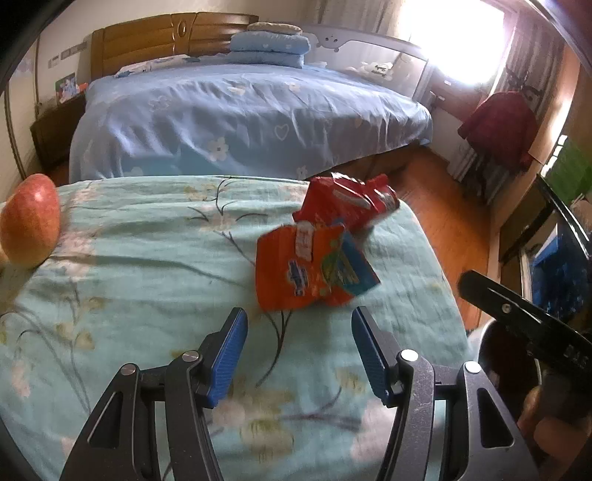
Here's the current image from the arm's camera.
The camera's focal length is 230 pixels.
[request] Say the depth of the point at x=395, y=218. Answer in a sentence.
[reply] The z-distance from the camera to the point at x=395, y=218 is 22.0 cm.
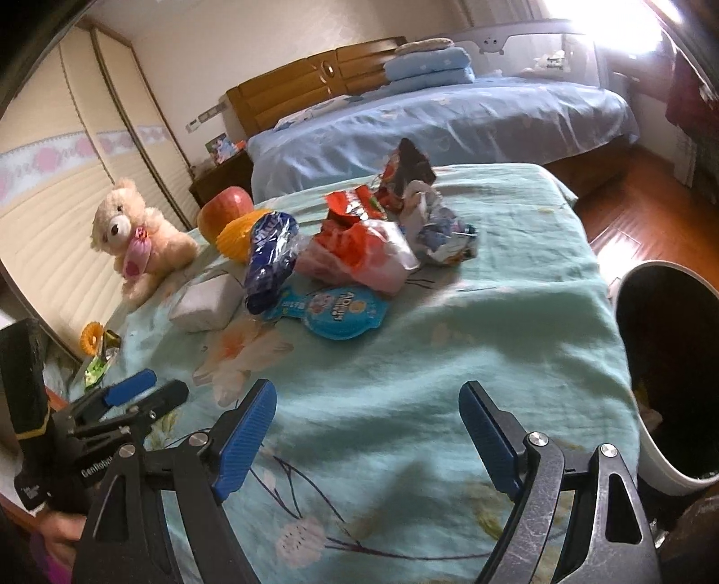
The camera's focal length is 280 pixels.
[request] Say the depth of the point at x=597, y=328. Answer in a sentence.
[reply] The z-distance from the camera to the point at x=597, y=328 is 11.3 cm.
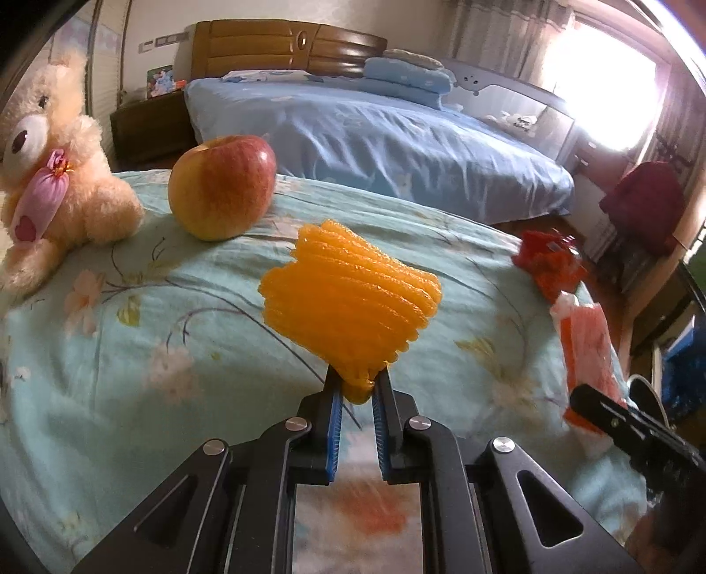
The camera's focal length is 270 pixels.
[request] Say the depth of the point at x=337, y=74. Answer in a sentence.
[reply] The z-distance from the camera to the point at x=337, y=74 is 166.8 cm.
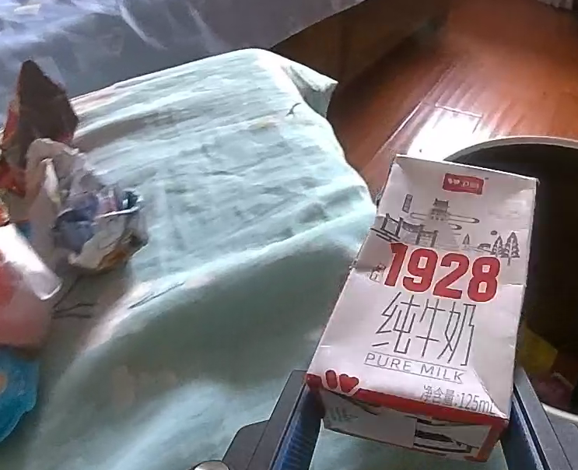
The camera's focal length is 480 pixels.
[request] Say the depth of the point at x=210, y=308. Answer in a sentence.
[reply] The z-distance from the camera to the point at x=210, y=308 is 17.3 cm.
